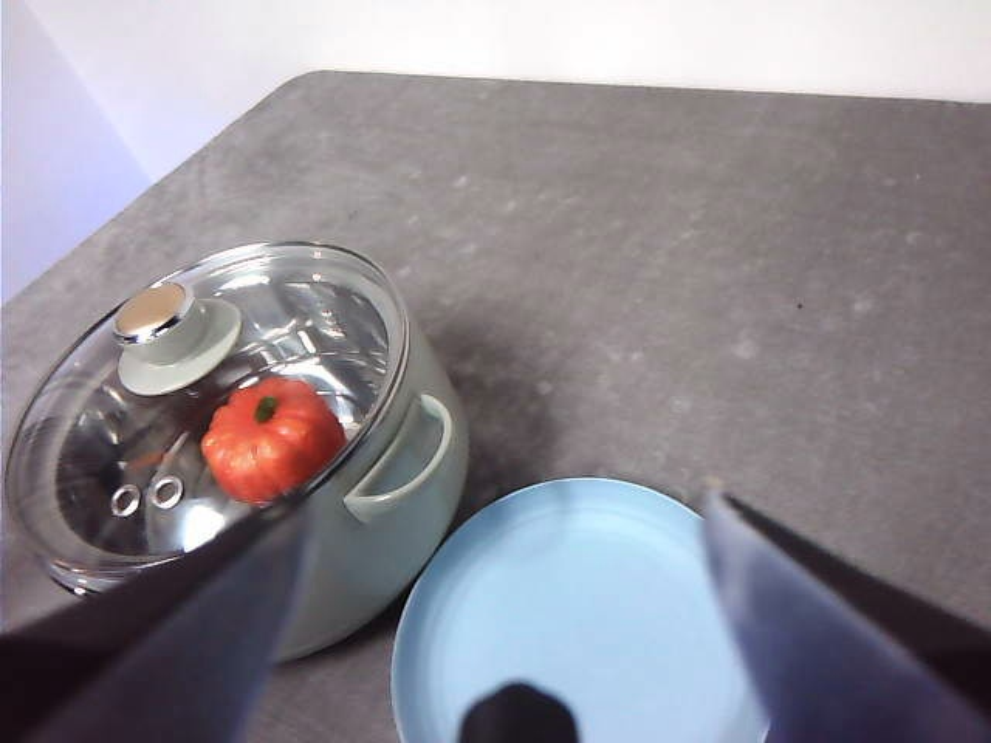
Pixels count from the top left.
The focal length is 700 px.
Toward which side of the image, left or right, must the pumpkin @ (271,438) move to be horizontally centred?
right
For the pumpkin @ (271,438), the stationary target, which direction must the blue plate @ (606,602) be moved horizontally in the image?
left
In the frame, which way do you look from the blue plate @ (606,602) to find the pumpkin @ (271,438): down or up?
up
